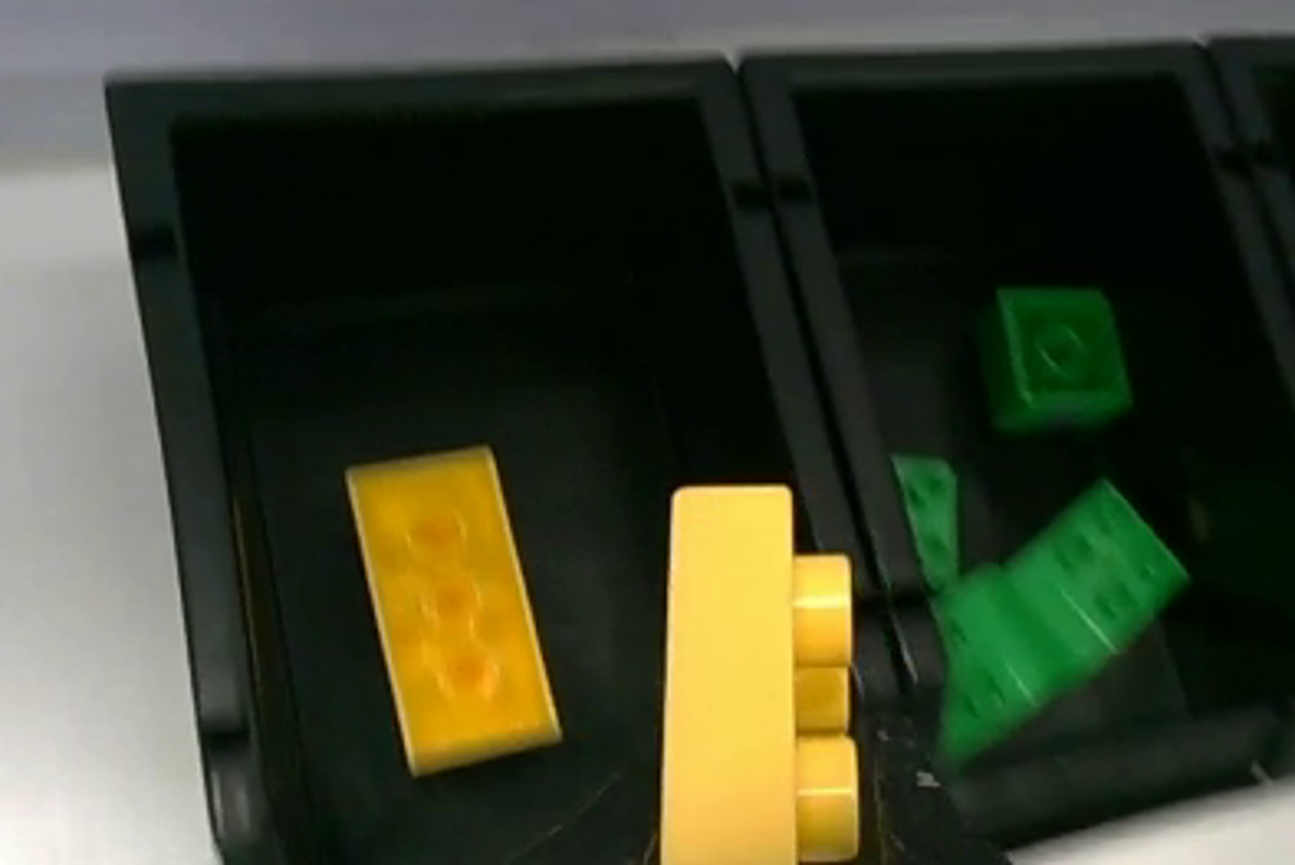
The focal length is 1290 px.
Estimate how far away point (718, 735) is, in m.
0.097
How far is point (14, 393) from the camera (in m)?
0.282
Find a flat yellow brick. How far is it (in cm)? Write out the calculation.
Pixel: (451, 606)
Edges: (415, 459), (486, 757)
Size in pixels = sqrt((486 - 415)**2 + (757 - 459)**2) = 306 px
Real size ~ 6.7 cm
Depth = focal length * real size / size in pixels = 1290 * 6.7 / 306 = 28.2 cm
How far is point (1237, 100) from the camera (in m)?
0.305
